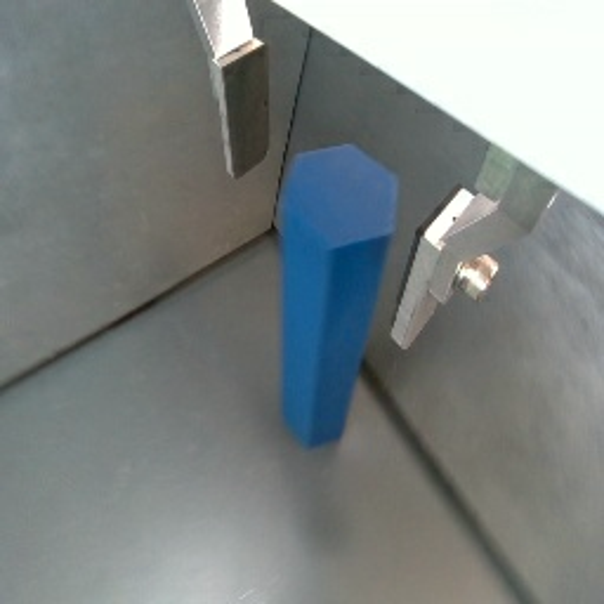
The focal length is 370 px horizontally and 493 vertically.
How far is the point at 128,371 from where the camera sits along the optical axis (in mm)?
279

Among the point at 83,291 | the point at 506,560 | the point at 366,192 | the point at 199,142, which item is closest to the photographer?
the point at 366,192

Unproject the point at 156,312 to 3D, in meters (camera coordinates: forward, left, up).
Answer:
(0.305, 0.114, -0.005)

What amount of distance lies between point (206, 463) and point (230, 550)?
0.045 metres

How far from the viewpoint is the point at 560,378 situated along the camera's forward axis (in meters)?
0.211

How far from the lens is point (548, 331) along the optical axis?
217 mm

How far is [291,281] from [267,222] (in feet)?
0.599

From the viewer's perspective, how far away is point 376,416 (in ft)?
0.883

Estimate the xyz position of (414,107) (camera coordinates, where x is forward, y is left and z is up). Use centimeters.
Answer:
(27.5, -8.9, 11.1)

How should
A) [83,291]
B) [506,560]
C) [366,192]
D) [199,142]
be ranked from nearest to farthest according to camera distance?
[366,192], [506,560], [83,291], [199,142]

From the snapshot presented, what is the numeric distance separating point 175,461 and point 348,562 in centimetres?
12.2

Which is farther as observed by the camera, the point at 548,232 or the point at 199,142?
the point at 199,142

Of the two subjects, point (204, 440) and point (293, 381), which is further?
point (204, 440)

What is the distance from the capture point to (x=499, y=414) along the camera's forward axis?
226 mm

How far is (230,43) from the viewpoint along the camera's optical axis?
128mm

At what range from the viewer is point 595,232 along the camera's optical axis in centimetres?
20.9

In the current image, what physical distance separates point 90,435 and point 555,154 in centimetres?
28.2

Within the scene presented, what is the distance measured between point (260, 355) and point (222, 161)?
0.428ft

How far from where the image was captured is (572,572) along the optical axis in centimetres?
20.0

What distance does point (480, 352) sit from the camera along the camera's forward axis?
0.235 m

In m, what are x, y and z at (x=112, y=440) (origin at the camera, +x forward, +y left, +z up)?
(0.254, 0.127, -0.070)

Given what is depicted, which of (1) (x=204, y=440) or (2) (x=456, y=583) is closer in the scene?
(2) (x=456, y=583)
